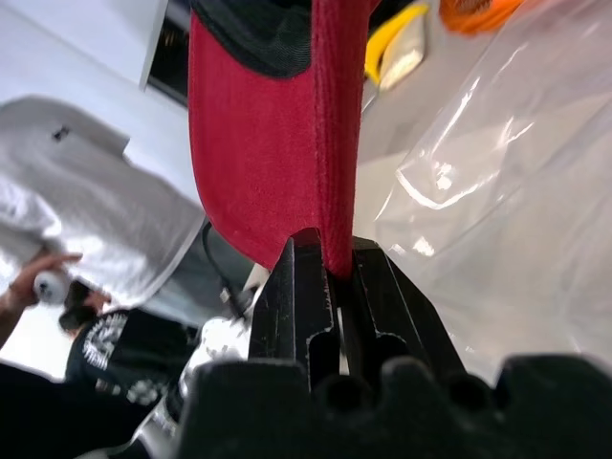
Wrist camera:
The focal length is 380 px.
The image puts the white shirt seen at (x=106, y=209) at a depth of 38.0 inches.
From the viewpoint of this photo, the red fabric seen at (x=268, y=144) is 7.0 inches away.
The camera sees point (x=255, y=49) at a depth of 7.2 inches.
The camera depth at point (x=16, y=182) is 35.5 inches.
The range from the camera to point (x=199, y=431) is 1.9 inches.
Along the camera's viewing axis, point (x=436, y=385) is 2.2 inches out.
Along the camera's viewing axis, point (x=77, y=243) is 36.7 inches out.
